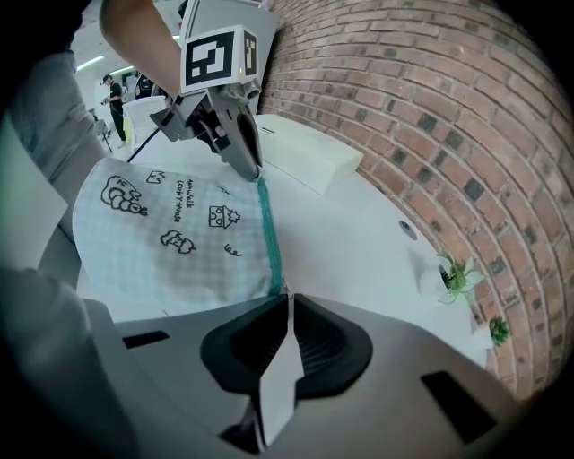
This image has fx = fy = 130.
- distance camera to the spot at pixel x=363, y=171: 0.39 m
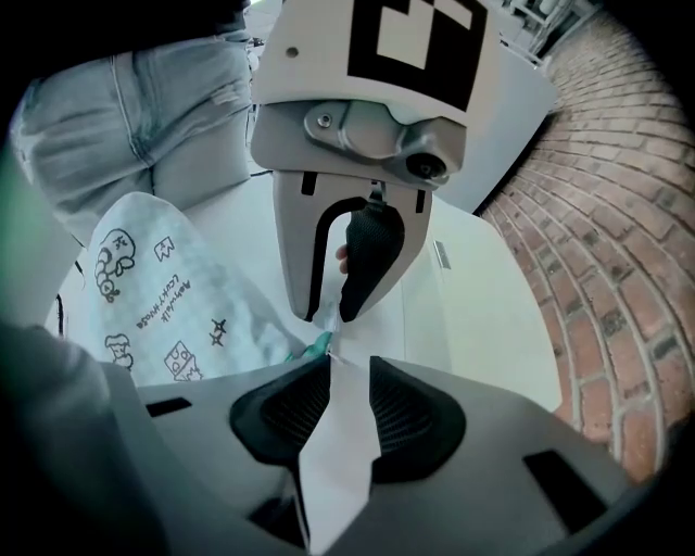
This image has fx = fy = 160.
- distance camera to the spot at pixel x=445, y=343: 0.10 m
